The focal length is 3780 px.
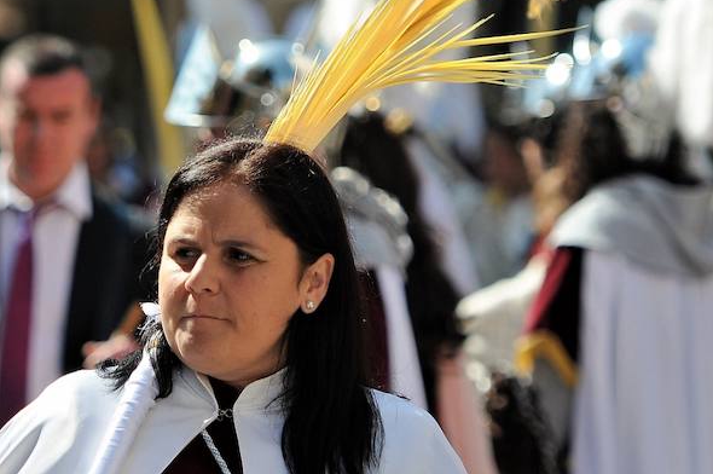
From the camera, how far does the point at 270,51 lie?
10916 millimetres

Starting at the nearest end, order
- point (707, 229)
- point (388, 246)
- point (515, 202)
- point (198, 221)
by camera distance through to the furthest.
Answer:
point (198, 221), point (388, 246), point (707, 229), point (515, 202)

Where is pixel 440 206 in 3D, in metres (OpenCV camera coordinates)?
(0.29, -0.11, 13.16)

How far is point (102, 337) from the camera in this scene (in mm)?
10420

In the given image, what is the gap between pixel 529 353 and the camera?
1199 centimetres

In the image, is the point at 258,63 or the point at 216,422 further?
the point at 258,63

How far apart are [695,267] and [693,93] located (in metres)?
1.99

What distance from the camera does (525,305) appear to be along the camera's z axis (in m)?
12.8

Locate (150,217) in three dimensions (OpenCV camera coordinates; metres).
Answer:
(-0.57, -0.06, 10.54)

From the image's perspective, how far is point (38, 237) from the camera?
10503 millimetres

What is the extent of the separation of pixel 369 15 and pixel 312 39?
4660 millimetres

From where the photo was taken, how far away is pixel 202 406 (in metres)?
6.06

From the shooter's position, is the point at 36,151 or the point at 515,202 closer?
the point at 36,151

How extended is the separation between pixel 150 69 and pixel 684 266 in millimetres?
2721

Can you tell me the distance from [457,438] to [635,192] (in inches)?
90.1

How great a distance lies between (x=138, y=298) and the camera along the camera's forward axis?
34.5ft

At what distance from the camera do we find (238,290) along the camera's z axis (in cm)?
590

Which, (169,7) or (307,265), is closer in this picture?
(307,265)

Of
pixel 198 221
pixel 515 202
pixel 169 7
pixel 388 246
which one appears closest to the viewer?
pixel 198 221

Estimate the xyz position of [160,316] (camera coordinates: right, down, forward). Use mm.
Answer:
(-318, 128, 6131)

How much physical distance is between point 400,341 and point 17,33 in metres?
28.1

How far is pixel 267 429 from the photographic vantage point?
5998 mm

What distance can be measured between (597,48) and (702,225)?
3.52 feet
